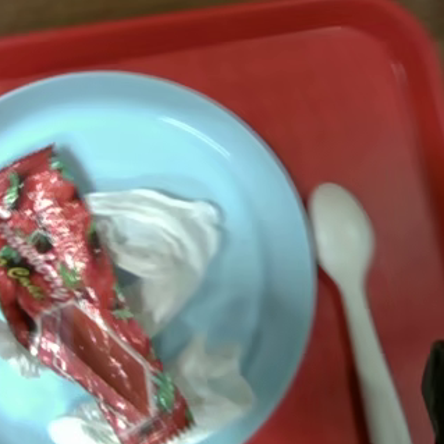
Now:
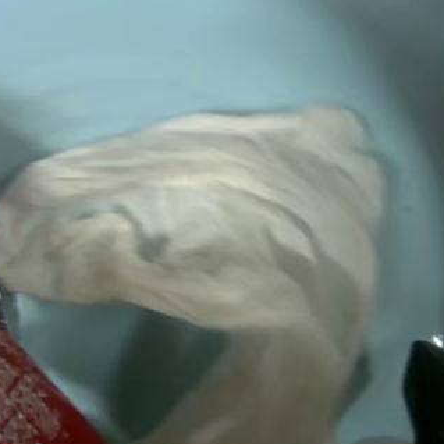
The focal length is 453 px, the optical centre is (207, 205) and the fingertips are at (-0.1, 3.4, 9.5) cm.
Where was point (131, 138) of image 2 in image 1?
[122, 194]
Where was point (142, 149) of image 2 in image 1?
[126, 200]
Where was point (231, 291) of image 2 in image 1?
[150, 264]
